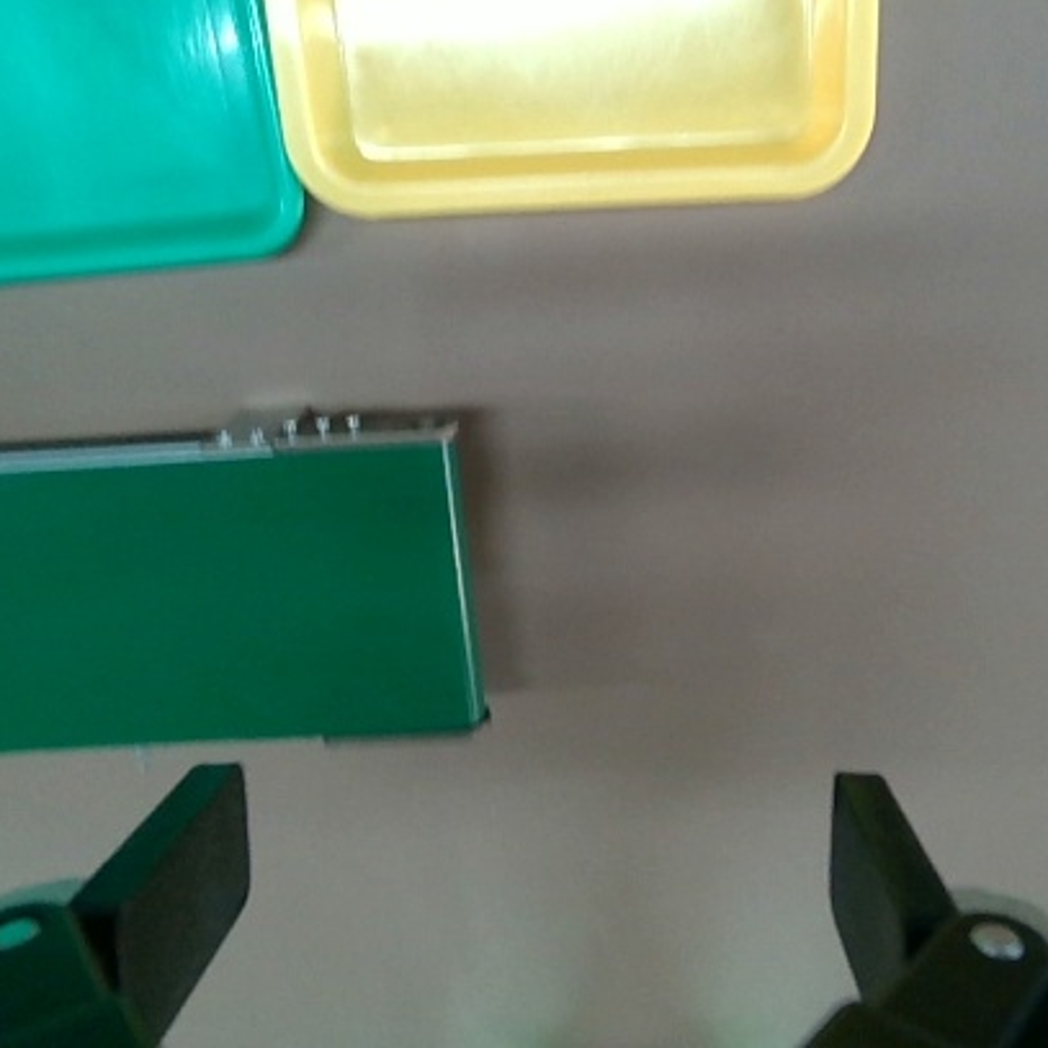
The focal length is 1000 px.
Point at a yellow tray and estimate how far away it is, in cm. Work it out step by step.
Pixel: (531, 6)
Endpoints: (269, 14), (876, 14)
Apparent span = 876 − 269 = 607 px
True span ≈ 26.5 cm
Depth = focal length × true span ÷ apparent span = 1000 × 26.5 ÷ 607 = 43.7 cm
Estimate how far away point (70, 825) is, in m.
0.59
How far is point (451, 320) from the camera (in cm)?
49.8
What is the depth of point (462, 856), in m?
0.60
